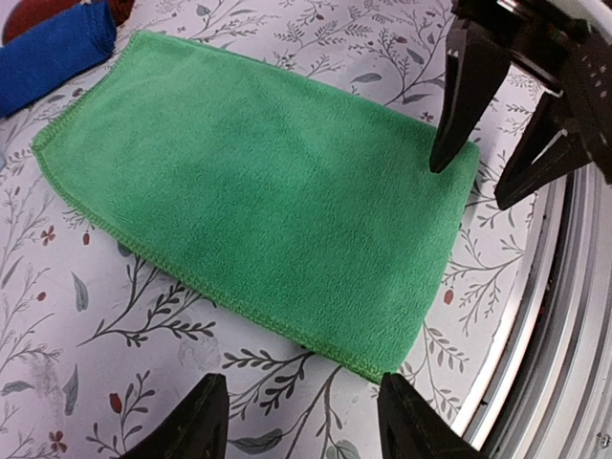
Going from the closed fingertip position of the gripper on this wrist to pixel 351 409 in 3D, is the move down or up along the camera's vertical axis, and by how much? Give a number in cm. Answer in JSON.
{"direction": "down", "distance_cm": 3.9}

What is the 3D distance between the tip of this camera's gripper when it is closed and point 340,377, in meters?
0.06

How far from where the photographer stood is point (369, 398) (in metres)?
0.14

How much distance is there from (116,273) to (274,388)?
110mm

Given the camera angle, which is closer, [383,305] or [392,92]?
[383,305]

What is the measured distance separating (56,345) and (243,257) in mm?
130

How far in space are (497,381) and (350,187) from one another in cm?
15.2

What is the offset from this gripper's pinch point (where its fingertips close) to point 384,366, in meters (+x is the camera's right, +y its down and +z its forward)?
(0.036, 0.011, 0.039)

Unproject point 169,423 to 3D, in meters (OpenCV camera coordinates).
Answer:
(-0.032, 0.047, 0.064)

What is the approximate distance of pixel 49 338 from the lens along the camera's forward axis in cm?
14.8

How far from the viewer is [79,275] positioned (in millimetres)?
165

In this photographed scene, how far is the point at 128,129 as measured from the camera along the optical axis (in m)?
0.19

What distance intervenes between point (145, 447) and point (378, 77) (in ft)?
0.85

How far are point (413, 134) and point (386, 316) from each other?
0.11 meters

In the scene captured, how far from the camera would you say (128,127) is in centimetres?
19.2

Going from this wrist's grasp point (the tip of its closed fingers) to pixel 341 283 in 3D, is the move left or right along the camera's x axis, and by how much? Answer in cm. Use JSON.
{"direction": "right", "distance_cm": 1.8}

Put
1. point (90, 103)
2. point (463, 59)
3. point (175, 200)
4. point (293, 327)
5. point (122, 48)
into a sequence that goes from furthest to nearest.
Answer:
point (122, 48) → point (90, 103) → point (175, 200) → point (293, 327) → point (463, 59)

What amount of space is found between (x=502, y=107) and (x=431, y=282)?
0.18 meters

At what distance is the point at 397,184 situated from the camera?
17.6 centimetres

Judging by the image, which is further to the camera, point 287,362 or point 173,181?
point 173,181

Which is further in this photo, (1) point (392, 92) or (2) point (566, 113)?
(1) point (392, 92)

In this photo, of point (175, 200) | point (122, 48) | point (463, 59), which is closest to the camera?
point (463, 59)

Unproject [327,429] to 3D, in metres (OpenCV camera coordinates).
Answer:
(0.012, 0.100, 0.137)

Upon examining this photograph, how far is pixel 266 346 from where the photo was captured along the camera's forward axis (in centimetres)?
15.4

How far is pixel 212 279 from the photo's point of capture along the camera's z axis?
5.96 inches

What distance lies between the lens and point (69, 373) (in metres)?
0.14

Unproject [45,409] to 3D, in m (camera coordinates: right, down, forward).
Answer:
(-0.153, 0.110, 0.130)
